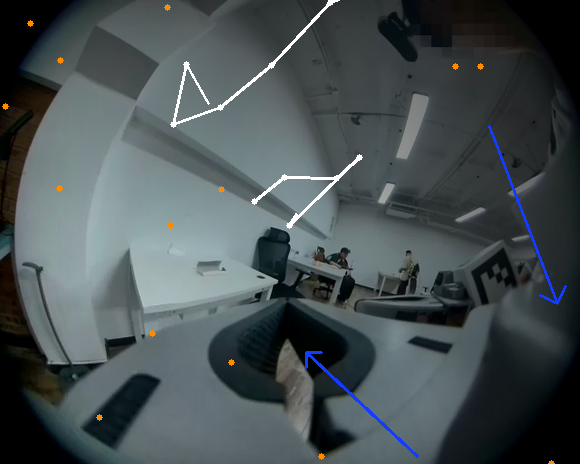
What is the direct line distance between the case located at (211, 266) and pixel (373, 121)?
2.20 metres.
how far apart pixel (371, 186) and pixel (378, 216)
1.42 metres.
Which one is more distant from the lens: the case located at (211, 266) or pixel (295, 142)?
Pixel (295, 142).
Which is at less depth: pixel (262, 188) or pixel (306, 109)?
Pixel (262, 188).
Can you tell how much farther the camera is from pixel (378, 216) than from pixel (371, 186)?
0.98 metres.
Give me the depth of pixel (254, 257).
1.28 metres.
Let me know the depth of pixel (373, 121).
1.25 metres.
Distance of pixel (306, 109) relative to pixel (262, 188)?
1.09 metres.
